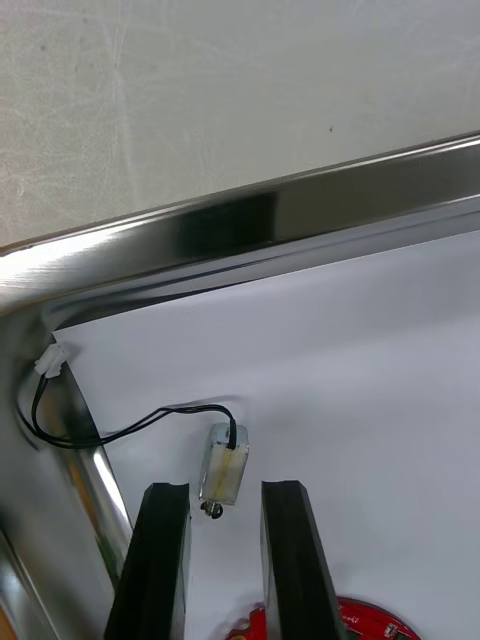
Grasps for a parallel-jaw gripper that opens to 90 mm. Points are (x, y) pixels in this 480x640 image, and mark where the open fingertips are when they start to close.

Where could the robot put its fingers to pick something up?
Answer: [[166, 454], [276, 474]]

